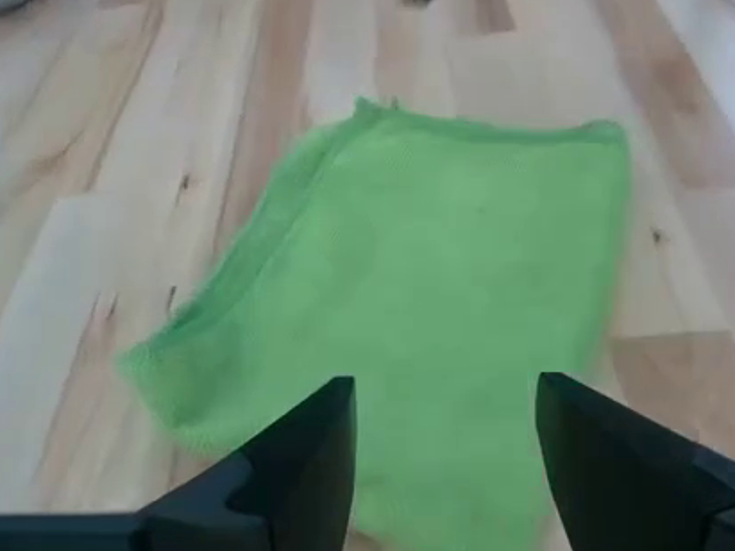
**Do you have the towel in sight? (Y/N)**
Y

